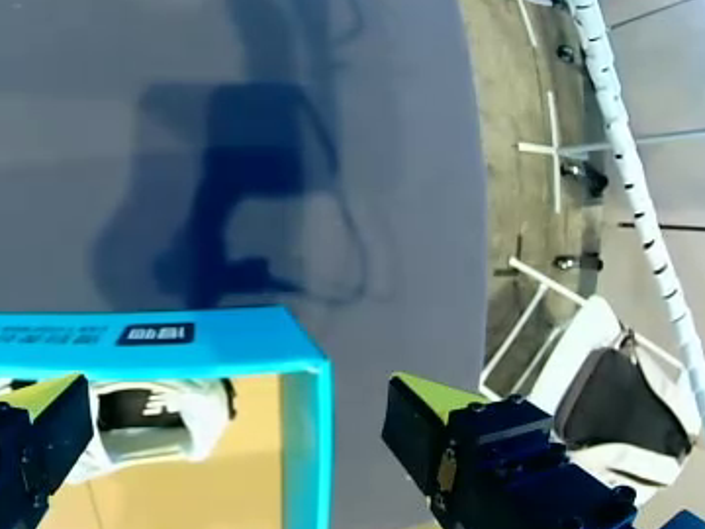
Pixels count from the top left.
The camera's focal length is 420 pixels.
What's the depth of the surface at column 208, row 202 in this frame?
13.6 inches.
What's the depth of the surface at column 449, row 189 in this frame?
16.8 inches.
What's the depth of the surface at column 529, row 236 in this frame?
58.3 inches.
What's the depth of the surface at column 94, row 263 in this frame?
12.4 inches.
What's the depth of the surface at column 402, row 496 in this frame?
18.4 inches.
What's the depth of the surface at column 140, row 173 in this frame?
12.6 inches.
